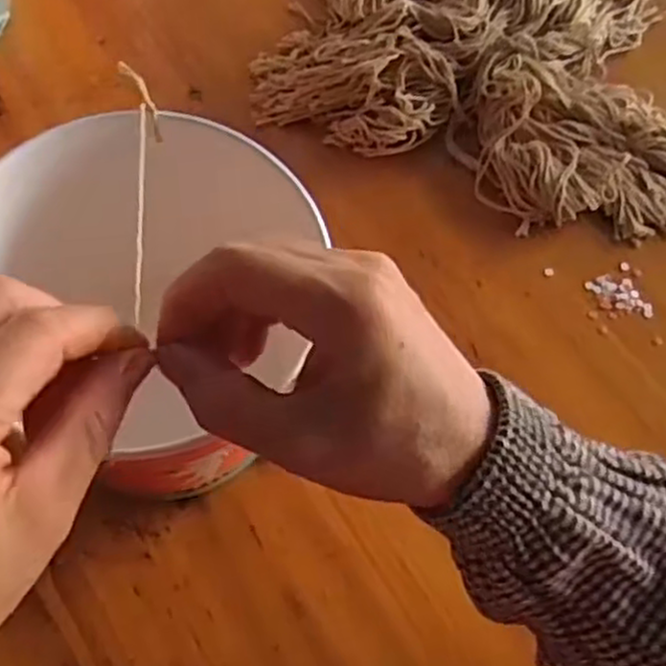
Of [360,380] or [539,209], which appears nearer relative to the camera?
[360,380]

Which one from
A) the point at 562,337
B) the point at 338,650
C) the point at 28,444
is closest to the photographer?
the point at 28,444

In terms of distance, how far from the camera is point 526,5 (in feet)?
1.74

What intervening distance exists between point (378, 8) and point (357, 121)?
3.48 inches

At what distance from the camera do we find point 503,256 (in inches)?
19.07

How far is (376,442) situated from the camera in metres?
0.22

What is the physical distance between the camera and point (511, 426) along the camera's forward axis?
0.24 m

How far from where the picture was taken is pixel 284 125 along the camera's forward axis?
51.8cm

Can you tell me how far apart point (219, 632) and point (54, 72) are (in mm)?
395

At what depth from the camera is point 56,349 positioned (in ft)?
0.66

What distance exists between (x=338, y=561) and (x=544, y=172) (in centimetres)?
27.4

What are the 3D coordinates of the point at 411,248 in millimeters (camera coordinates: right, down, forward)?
(50, -54, 477)

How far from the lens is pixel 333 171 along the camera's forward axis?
0.50m

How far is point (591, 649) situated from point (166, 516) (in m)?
0.22

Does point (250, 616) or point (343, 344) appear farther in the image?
point (250, 616)

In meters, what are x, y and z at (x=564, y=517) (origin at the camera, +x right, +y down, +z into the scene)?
(0.073, 0.058, 0.242)

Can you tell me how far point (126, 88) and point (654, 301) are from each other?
1.258 feet

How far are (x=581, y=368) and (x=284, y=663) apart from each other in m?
0.24

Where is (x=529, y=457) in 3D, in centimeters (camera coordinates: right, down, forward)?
(6.2, 3.9, 24.1)

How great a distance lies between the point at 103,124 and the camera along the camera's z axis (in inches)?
13.13

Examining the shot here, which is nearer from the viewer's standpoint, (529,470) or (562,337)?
(529,470)

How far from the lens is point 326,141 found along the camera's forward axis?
51.3 centimetres

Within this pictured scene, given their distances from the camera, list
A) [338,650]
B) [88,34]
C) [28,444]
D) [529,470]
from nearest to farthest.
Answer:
1. [28,444]
2. [529,470]
3. [338,650]
4. [88,34]
